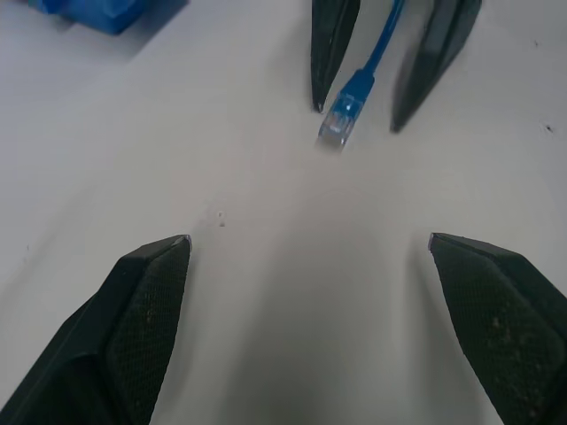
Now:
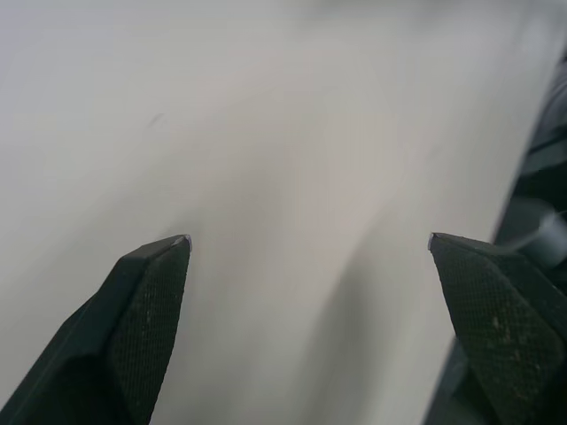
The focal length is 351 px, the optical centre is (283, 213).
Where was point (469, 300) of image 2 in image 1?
on the gripper
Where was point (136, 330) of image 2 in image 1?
on the gripper
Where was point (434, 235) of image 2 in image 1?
on the gripper
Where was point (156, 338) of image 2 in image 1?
on the gripper
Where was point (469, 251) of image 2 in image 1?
on the gripper
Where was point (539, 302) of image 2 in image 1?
on the gripper
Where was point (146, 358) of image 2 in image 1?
on the gripper
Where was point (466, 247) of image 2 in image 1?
on the gripper
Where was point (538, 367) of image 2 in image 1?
on the gripper
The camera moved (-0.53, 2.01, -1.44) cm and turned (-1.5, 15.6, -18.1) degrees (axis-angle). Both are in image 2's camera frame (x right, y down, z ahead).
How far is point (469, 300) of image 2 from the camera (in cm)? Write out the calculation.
Same point in image 1: it moves with the camera, so can't triangulate
Depth: about 8.0 cm
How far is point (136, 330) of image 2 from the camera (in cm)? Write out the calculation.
Same point in image 1: it moves with the camera, so can't triangulate
Depth: about 6.4 cm
